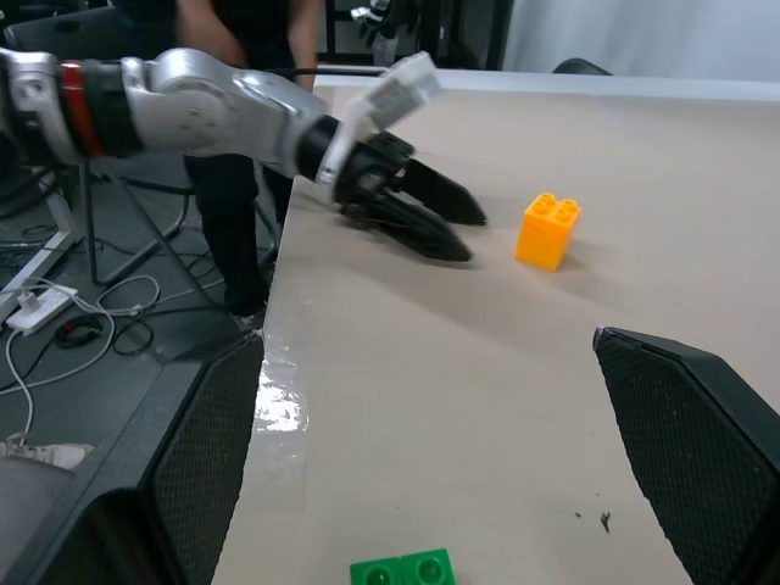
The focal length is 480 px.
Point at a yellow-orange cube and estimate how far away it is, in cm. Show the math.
Location: (549, 218)
Opposite edges: (534, 264), (557, 199)
Size in pixels = √((557 - 534)² + (264 - 199)²) = 69 px
Real size ≈ 4.5 cm
Depth = focal length × real size / size in pixels = 480 × 4.5 / 69 = 31.3 cm
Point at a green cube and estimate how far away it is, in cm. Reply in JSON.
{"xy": [429, 567], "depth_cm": 14.8}
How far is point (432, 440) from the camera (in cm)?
21.8
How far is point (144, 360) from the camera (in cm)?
127.5
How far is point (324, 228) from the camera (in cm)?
36.3
